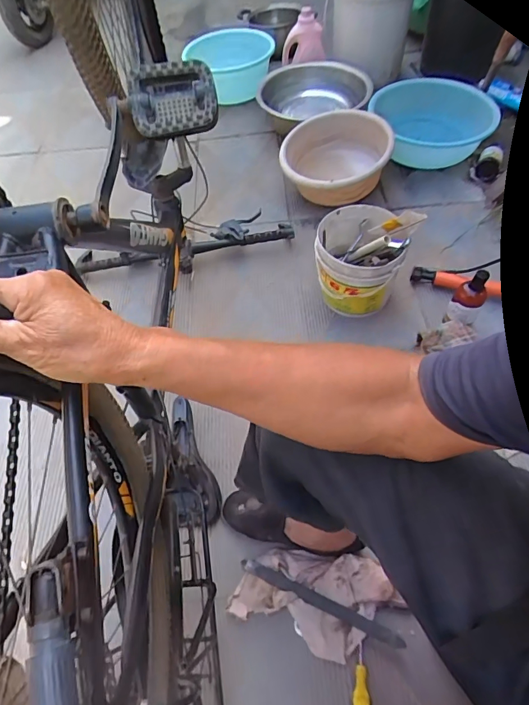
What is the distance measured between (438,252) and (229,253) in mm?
565

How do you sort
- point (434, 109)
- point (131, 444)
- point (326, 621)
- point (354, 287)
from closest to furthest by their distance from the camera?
1. point (131, 444)
2. point (326, 621)
3. point (354, 287)
4. point (434, 109)

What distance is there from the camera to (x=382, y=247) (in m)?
0.963

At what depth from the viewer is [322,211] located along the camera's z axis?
1.321m

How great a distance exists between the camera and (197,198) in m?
1.230

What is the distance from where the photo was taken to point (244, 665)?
74.9cm

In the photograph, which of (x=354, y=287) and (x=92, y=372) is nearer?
(x=92, y=372)

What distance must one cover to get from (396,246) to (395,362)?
2.143 ft

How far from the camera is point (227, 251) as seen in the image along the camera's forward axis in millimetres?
1196

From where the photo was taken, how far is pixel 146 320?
119.6 centimetres

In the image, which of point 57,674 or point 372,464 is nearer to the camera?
point 57,674

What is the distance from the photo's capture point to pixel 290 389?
33.2 centimetres

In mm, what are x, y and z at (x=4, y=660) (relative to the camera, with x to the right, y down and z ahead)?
(-201, 239, 337)

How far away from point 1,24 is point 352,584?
278.2cm

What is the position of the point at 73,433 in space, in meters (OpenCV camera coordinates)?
(-0.155, 0.066, 0.354)

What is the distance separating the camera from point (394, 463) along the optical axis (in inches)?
15.37

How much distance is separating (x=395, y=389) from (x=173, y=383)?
0.570 feet

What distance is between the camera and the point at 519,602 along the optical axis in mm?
390

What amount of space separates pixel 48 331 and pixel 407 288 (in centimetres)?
96.4

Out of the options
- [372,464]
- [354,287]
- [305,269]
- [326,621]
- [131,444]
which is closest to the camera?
[372,464]

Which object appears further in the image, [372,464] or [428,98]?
[428,98]

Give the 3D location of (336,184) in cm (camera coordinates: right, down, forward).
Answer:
(19.7, -45.8, 118.6)

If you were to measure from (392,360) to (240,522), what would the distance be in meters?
0.554
